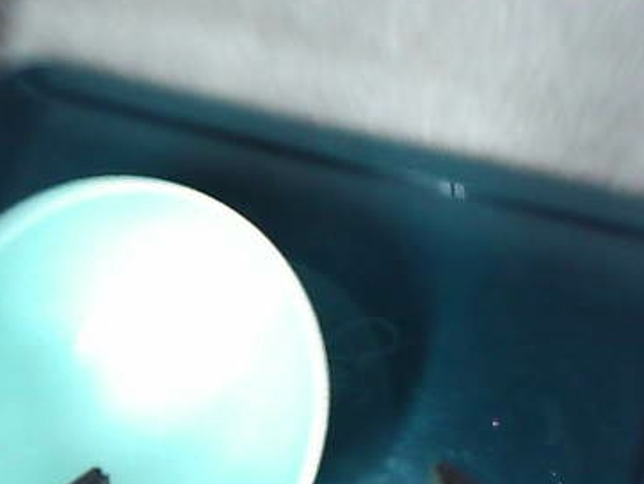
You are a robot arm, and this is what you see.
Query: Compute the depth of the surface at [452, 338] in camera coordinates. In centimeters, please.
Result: 24.9cm
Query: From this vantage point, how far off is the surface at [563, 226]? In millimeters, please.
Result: 249mm
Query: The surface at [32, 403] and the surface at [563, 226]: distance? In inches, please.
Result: 6.8in
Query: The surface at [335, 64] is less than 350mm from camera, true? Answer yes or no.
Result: Yes
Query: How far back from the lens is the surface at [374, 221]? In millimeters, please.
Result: 261mm
